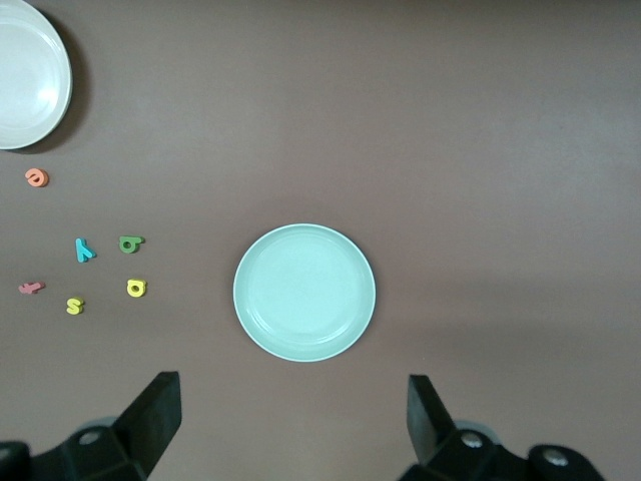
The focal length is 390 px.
> does the green plate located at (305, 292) fall within 21 inches of gripper tips
Return a boolean.
True
